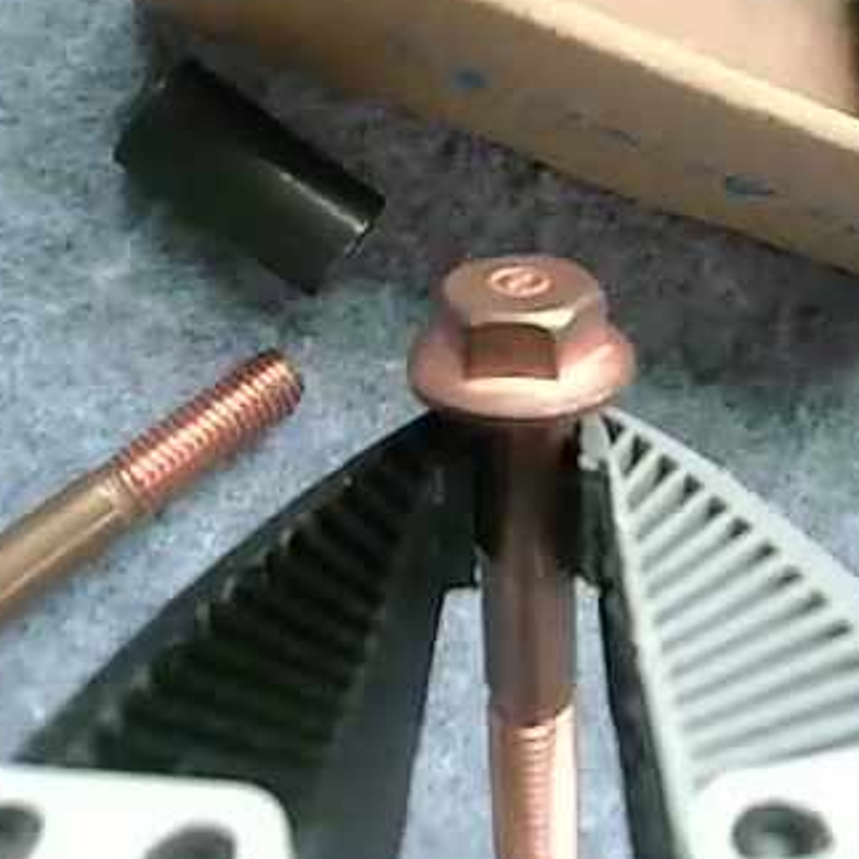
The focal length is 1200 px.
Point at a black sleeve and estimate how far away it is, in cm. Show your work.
Pixel: (243, 176)
Edges: (136, 103), (347, 252)
Span in the image = √((347 − 136)² + (252 − 103)²) = 258 px
Physical span ≈ 3.4 cm
Distance = focal length × physical span ÷ span in the image = 1200 × 3.4 ÷ 258 = 15.8 cm
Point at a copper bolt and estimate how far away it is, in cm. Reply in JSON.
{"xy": [522, 347], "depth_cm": 10.7}
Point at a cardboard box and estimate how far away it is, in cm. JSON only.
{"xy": [636, 128], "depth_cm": 16.5}
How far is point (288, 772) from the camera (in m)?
0.08
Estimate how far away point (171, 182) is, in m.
0.16
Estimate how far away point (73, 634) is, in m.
0.16
